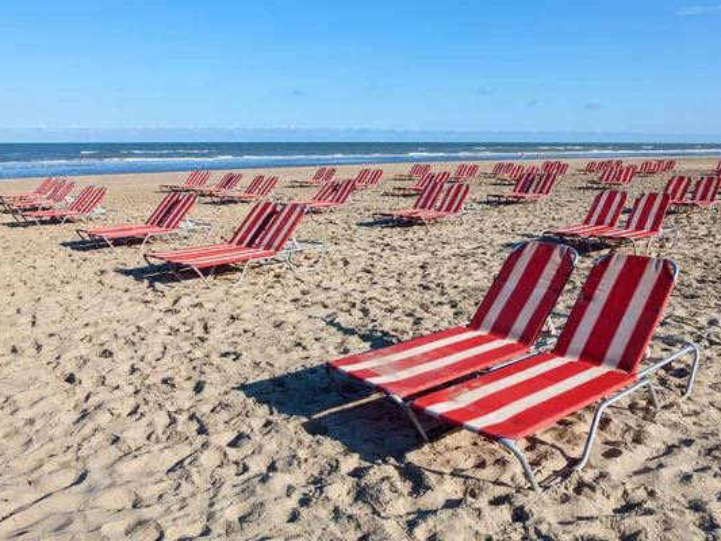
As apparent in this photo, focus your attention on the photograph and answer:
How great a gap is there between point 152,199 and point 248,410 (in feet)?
45.4

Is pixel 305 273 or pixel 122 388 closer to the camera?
pixel 122 388

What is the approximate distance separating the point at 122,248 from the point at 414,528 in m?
7.30

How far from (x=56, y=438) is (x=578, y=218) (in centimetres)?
940

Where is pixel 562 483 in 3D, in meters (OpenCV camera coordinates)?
(0.85, 0.90, 2.60)

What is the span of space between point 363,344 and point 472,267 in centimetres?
282

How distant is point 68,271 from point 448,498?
5.92 metres

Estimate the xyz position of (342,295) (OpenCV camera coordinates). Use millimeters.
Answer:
(-161, 231, 5764)

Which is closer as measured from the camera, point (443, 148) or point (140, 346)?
point (140, 346)

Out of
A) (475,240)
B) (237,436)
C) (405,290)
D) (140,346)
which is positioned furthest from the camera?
(475,240)

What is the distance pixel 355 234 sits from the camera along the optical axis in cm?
953

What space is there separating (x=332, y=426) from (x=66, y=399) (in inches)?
62.7

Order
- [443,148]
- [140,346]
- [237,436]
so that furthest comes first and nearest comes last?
[443,148], [140,346], [237,436]

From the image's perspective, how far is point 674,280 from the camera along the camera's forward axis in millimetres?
3409

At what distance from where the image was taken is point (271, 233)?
7.09 metres

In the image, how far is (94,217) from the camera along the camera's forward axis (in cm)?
1210

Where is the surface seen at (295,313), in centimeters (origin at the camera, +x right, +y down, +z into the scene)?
(-54, 36, 525)

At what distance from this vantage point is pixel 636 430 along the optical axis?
9.99 feet

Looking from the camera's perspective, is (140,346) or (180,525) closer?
(180,525)

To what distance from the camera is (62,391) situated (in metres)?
3.74

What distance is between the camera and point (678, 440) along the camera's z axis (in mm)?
2956

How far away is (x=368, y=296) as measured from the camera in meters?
5.67

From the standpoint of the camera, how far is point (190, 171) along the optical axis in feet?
99.6
